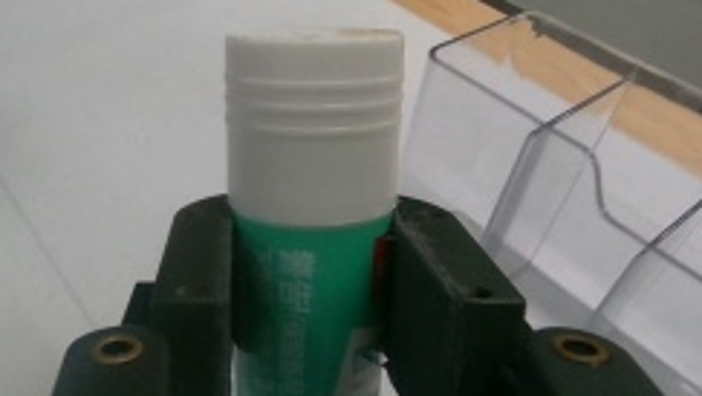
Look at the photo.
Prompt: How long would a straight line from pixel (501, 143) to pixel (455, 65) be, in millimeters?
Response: It's about 35 mm.

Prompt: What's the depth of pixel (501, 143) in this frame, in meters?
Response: Looks like 0.202 m.

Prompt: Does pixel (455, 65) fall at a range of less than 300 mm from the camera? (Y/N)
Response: Y

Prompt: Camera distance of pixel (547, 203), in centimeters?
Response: Roughly 19.8 cm.

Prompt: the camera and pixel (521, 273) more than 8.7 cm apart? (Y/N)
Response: Y

